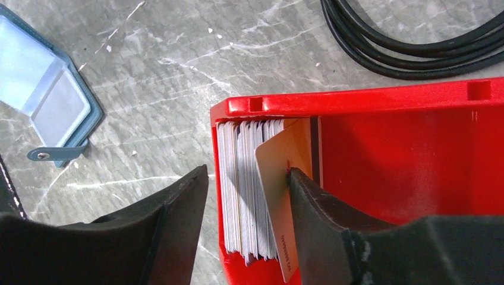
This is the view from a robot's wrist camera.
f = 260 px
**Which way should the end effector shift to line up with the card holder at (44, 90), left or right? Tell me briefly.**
Left, no doubt.

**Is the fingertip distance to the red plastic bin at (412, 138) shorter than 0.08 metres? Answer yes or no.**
no

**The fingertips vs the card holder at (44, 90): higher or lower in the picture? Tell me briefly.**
In the picture, the fingertips appear lower than the card holder at (44, 90).

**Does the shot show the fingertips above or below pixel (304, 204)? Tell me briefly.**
In the shot, the fingertips are above pixel (304, 204).

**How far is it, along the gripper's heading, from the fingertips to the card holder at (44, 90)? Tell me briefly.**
Something like 0.15 metres.

